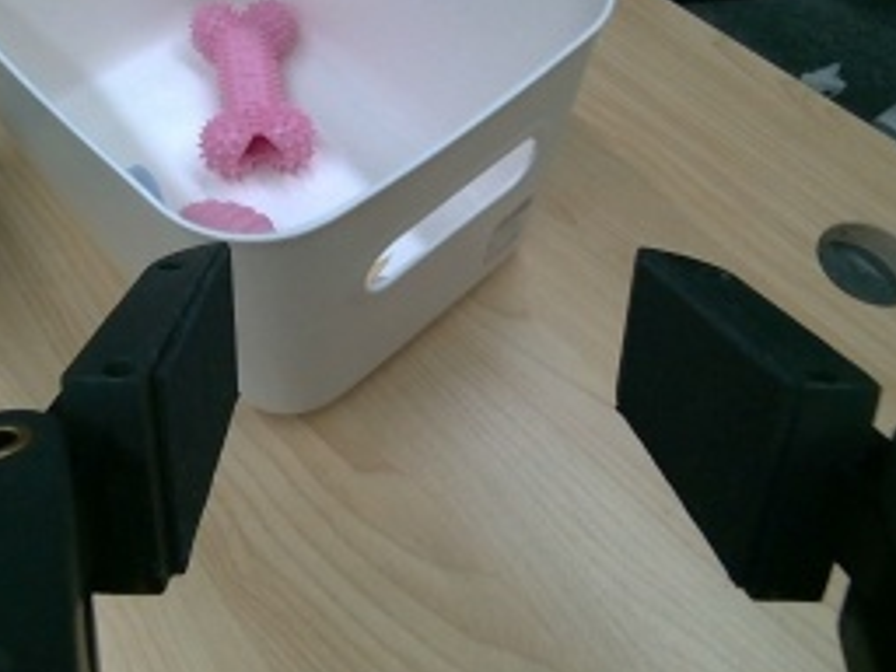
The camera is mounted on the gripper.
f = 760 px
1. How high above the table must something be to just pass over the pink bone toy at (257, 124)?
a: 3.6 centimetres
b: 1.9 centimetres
a
